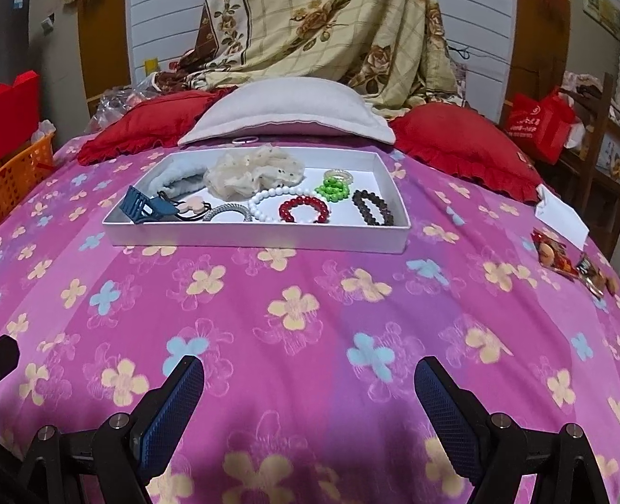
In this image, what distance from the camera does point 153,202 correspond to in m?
0.298

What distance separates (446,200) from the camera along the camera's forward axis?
1.266 ft

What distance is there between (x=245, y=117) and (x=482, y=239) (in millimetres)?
463

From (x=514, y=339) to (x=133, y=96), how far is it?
1.292m

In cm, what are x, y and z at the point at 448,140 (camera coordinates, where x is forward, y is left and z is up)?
(48.4, -26.4, 21.9)

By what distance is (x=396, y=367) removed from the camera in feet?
0.607

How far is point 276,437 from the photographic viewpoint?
0.146 metres

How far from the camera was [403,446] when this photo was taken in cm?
14.0

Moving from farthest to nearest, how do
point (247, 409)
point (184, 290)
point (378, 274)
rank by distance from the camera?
1. point (378, 274)
2. point (184, 290)
3. point (247, 409)

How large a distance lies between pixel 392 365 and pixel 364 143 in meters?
0.460

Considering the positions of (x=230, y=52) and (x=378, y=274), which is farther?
(x=230, y=52)

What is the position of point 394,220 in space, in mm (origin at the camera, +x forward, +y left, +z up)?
(316, -95, 36)

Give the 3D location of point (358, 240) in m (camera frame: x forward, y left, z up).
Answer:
(0.273, -0.046, 0.011)

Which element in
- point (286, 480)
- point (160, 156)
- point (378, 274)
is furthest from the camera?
point (160, 156)

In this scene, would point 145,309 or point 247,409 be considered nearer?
point 247,409

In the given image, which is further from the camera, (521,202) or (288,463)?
(521,202)

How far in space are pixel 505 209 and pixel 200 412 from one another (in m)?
0.482

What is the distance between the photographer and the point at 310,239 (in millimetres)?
275

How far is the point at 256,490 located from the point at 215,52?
1269mm

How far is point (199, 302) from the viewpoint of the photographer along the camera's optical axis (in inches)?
8.94

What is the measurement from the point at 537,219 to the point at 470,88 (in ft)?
3.231

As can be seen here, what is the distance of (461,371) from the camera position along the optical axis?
181 millimetres

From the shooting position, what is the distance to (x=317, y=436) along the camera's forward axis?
14.8 centimetres
